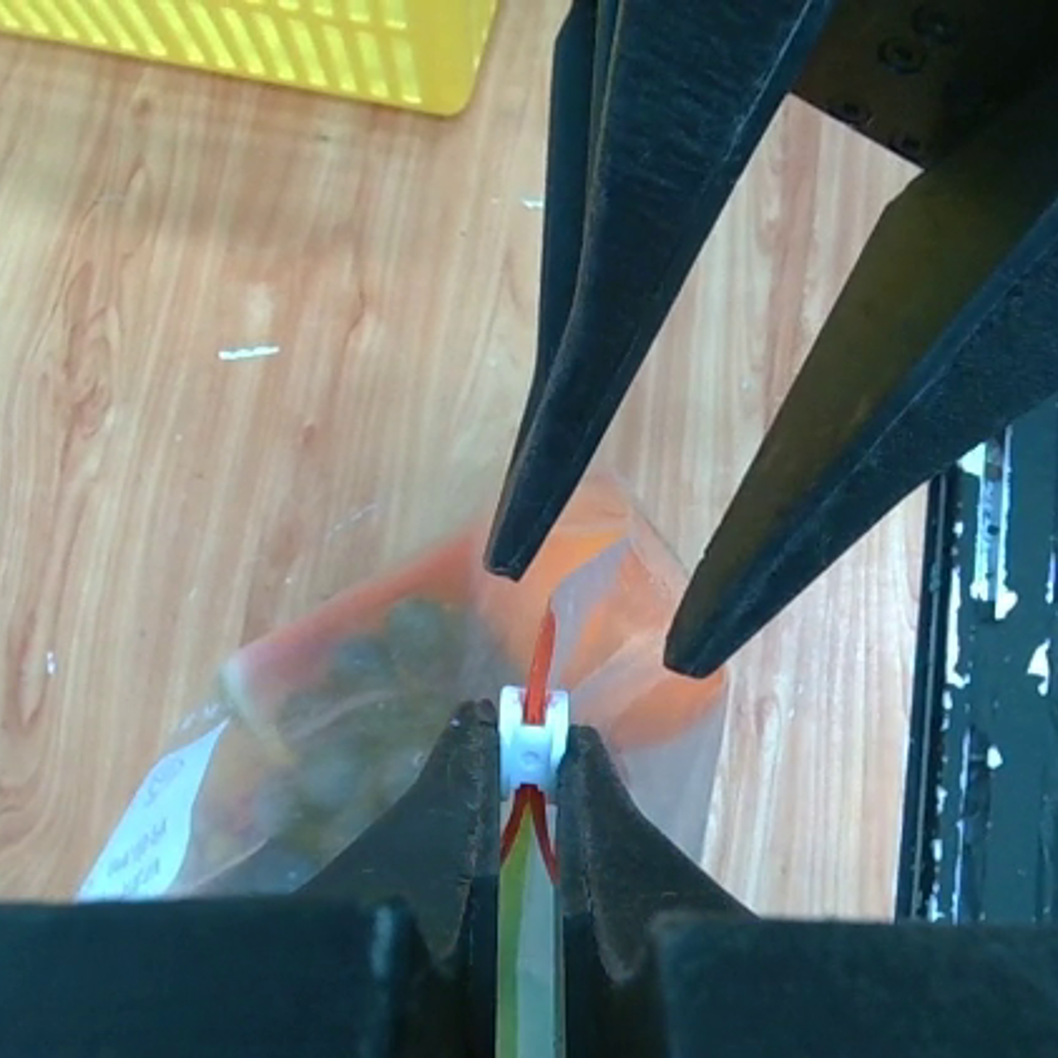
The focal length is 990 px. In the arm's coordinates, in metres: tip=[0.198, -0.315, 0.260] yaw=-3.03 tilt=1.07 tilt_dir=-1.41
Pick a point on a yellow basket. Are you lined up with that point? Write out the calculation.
Yellow basket: at (388, 51)
Going straight down, the gripper lands at: (584, 782)
Offset right in the picture ≈ -0.080 m
Offset up in the picture ≈ 0.283 m
Picture right, in the arm's axes = (cos(yaw), sin(yaw)) = (cos(-3.03), sin(-3.03)) = (-0.994, -0.111)
Picture up, in the arm's axes = (-sin(yaw), cos(yaw)) = (0.111, -0.994)
Move = offset right × picture right + offset up × picture up = -0.080 × (-0.994, -0.111) + 0.283 × (0.111, -0.994) = (0.111, -0.272) m
Goal = tip + move = (0.198, -0.315) + (0.111, -0.272) = (0.309, -0.587) m
Distance to move = √(0.111² + (-0.272)²) = 0.294 m
Lined up (within 0.02 m)? 0.294 ≥ 0.02, so no
